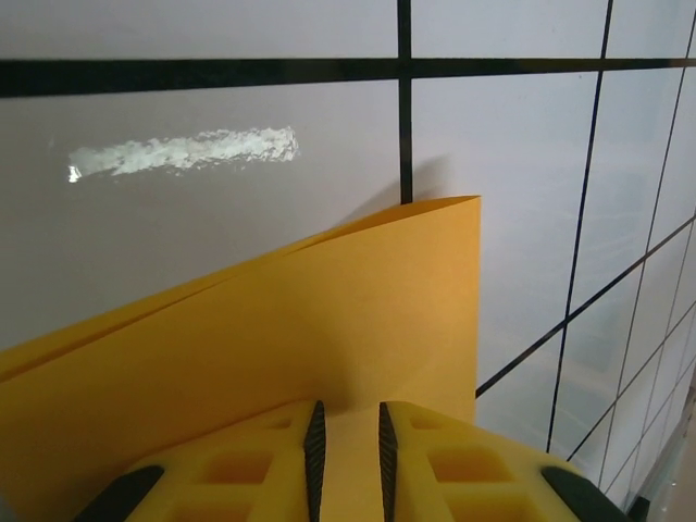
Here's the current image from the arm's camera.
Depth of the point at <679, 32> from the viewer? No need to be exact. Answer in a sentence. Relative to the camera, the point at <679, 32> sits at a depth of 0.19 metres.
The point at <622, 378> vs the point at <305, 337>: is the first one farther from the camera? yes
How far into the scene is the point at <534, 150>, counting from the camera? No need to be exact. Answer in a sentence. The distance from the camera to the point at <534, 150> comes out to 0.13 metres.
